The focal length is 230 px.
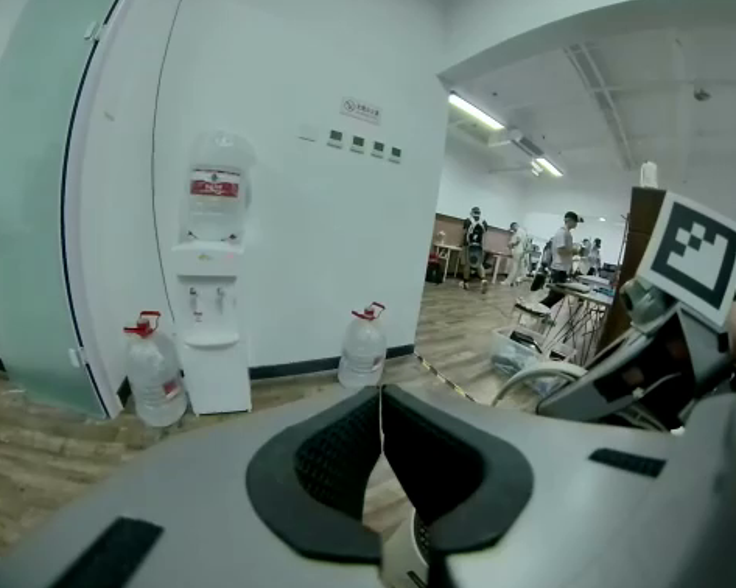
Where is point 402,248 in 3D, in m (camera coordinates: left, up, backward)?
(-0.224, 0.303, -1.509)

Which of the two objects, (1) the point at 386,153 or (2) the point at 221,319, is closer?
(2) the point at 221,319

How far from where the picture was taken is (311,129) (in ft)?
3.42

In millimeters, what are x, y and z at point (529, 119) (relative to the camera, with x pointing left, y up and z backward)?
(-2878, 3129, -3007)

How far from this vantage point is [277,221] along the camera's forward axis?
3.705 ft

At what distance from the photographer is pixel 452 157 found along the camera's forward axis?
13.043ft

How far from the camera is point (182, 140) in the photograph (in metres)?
0.80

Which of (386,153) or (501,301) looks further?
(501,301)

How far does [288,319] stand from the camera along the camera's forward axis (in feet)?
4.34

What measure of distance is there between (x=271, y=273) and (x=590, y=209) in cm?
613.5

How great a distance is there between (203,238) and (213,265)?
13.7 centimetres

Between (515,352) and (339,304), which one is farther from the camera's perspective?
(515,352)

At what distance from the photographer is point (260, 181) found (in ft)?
3.38

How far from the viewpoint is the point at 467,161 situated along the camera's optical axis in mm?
4150

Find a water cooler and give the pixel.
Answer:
(215, 338)

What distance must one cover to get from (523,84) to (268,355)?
448.5 centimetres

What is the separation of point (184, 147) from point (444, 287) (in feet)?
13.23

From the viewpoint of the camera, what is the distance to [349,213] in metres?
1.28
